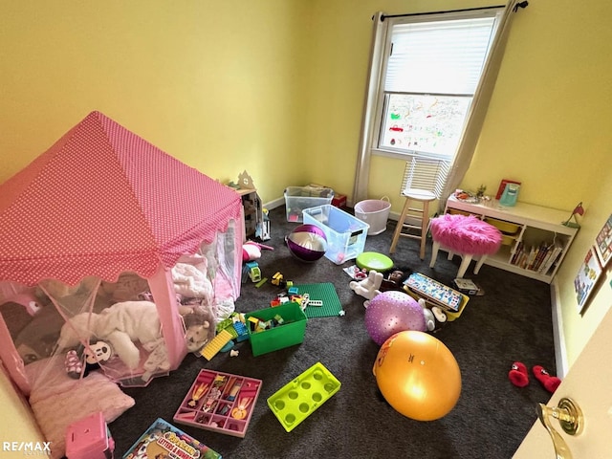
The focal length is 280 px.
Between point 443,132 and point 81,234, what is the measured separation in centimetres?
317

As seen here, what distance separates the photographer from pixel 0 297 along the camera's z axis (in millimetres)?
1279

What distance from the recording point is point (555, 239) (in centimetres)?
242

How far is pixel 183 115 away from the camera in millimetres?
2303

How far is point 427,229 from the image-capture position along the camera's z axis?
9.54 ft

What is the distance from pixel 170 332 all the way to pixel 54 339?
56cm

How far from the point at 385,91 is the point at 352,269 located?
202 centimetres

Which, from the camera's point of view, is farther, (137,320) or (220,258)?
(220,258)

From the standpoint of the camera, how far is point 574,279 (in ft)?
6.33

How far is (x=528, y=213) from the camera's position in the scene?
2400 mm

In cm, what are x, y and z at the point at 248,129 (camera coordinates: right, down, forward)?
(-60, -104, 293)

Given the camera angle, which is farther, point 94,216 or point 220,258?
point 220,258

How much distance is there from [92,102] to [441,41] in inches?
115

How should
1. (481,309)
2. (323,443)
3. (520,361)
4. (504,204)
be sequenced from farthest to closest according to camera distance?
(504,204) → (481,309) → (520,361) → (323,443)

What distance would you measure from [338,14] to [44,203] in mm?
3191

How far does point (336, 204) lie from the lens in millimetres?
3580

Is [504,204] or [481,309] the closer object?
[481,309]

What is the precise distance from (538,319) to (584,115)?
166cm

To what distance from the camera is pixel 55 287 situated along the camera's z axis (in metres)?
1.29

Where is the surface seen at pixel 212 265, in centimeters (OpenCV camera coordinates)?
(-63, 24, 188)

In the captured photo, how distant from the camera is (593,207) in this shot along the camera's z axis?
2135 millimetres

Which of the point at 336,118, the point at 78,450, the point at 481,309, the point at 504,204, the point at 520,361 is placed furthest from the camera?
the point at 336,118

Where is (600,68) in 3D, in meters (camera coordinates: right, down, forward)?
(2.21, -1.21, 2.10)
